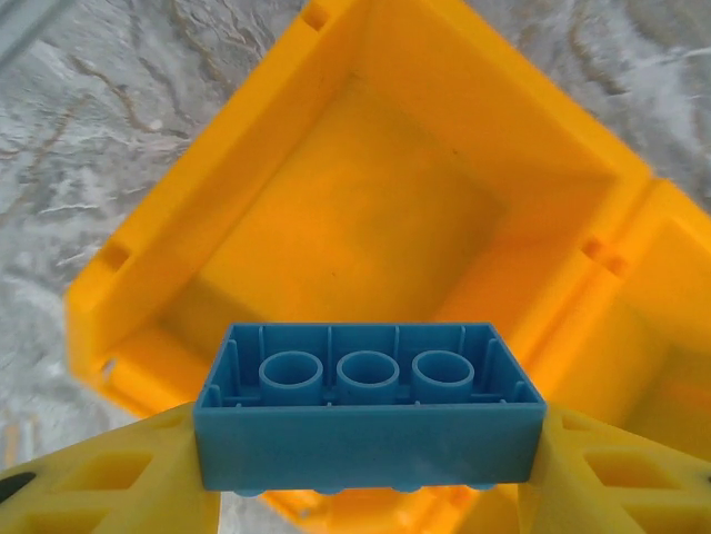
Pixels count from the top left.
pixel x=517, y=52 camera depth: 13.7 cm.
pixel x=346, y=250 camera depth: 20.4 cm.
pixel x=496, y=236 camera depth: 20.8 cm.
